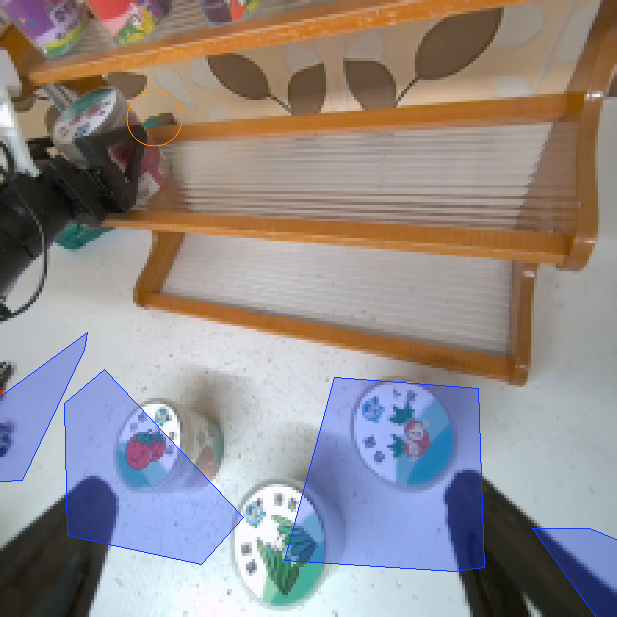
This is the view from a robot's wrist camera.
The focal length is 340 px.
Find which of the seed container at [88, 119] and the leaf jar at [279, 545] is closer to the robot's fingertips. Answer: The leaf jar
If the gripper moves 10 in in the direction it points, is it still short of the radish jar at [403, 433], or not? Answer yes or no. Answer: No
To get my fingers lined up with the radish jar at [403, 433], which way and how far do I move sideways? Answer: Right by 4 in
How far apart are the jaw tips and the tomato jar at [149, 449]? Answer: 11 in
